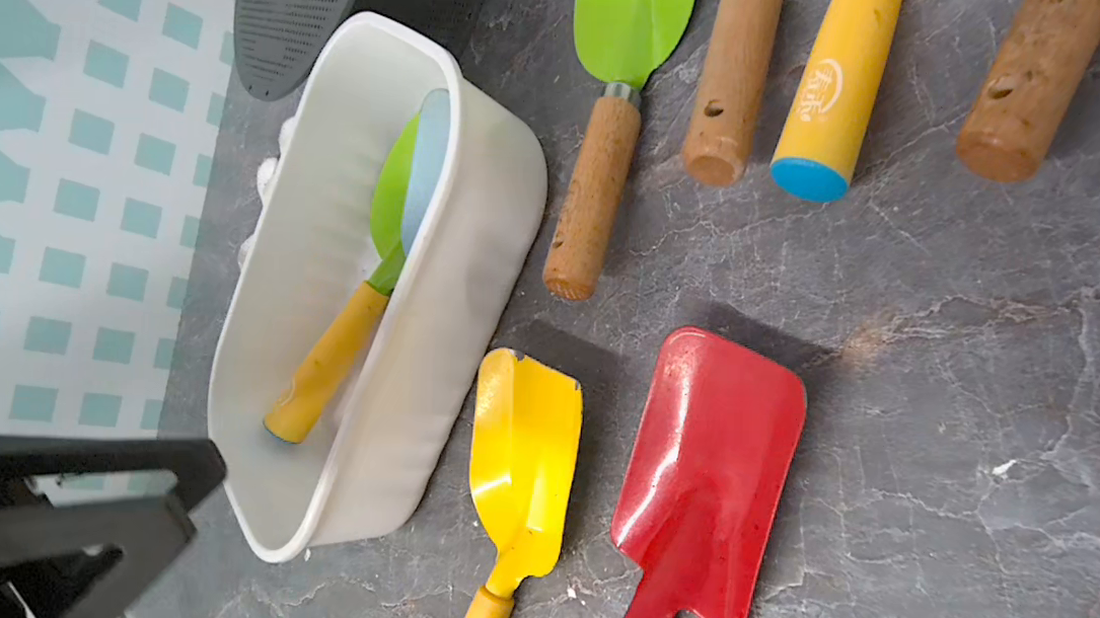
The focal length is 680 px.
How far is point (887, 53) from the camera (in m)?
0.217
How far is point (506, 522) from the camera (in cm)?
31.5
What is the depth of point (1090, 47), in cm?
17.7
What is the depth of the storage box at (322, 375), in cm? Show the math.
Physical size ≈ 24.4 cm
Endpoints: (249, 546), (458, 65)
Apparent size = √((458 − 249)² + (546 − 65)²) = 524 px
Depth = focal length × physical size ÷ apparent size = 680 × 24.4 ÷ 524 = 31.7 cm
